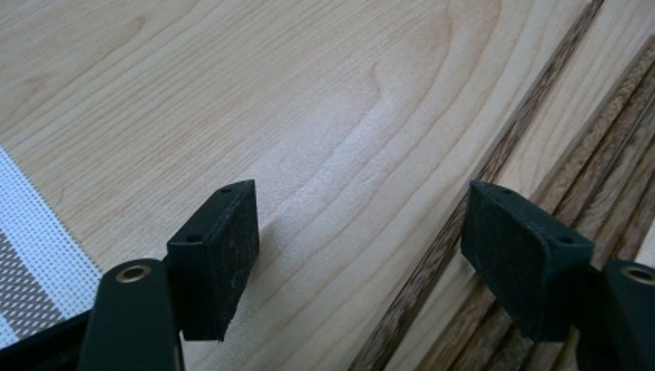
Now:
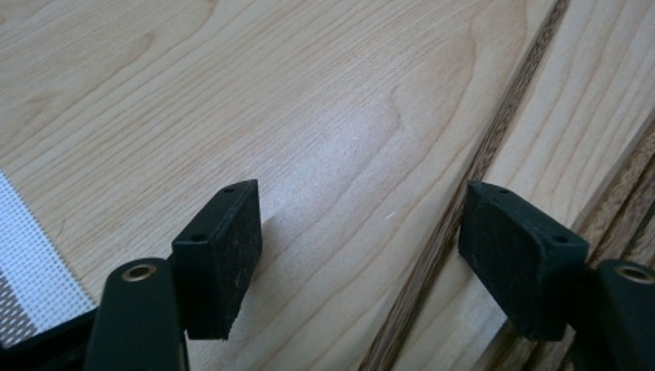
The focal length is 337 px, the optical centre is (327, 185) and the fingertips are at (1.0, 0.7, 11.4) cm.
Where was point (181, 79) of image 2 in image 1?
[172, 59]
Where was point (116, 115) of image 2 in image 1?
[110, 93]
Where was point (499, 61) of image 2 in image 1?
[474, 37]
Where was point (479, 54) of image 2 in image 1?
[455, 32]
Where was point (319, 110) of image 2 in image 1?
[303, 85]
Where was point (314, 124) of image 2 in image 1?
[299, 98]
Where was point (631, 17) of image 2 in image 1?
out of view
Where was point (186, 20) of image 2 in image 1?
[175, 4]
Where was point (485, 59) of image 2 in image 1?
[461, 36]
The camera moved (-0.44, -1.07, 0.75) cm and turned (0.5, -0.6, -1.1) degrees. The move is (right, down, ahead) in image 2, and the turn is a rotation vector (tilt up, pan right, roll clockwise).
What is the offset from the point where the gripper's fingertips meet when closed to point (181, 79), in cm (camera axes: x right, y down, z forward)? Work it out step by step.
Match in image 1: (172, 59)
Lens distortion: small
With the camera's turn undone = (172, 59) rotated by (-0.5, 0.6, 1.1) degrees = (179, 60)
Disparity in y = 60 − 79 = -19 px
Pixels from centre = 60 − 185 = -125 px
Depth = (focal length × move down − pixels from centre × move ahead) ÷ disparity = (337 × (-1.07) − (-125) × 0.75) ÷ (-19) = (-360.59 − (-93.75)) ÷ (-19) = -266.84 ÷ (-19) = 14.0 cm
Right of the camera = (x − centre x) × depth ÷ focal length = (181 − 327) × 14.0 ÷ 337 = -6.1 cm
Down from the camera = (y − centre y) × depth ÷ focal length = (79 − 185) × 14.0 ÷ 337 = -4.4 cm
Offset = (right, down, depth) − fingertips = (-6.1, -4.4, 14.0) − (1.0, 0.7, 11.4) = (-7.1, -5.1, 2.6) cm
Between the fingers? no
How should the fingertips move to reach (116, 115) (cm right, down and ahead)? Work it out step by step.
Match in image 1: (110, 93)
Lens distortion: small
With the camera's turn undone = (110, 93) rotated by (-0.5, 0.6, 1.1) degrees = (117, 93)
Disparity in y = 93 − 115 = -22 px
Pixels from centre = 93 − 185 = -92 px
Depth = (focal length × move down − pixels from centre × move ahead) ÷ disparity = (337 × (-1.07) − (-92) × 0.75) ÷ (-22) = (-360.59 − (-69)) ÷ (-22) = -291.59 ÷ (-22) = 13.3 cm
Right of the camera = (x − centre x) × depth ÷ focal length = (116 − 327) × 13.3 ÷ 337 = -8.3 cm
Down from the camera = (y − centre y) × depth ÷ focal length = (115 − 185) × 13.3 ÷ 337 = -2.8 cm
Offset = (right, down, depth) − fingertips = (-8.3, -2.8, 13.3) − (1.0, 0.7, 11.4) = (-9.3, -3.5, 1.9) cm
Between the fingers? no
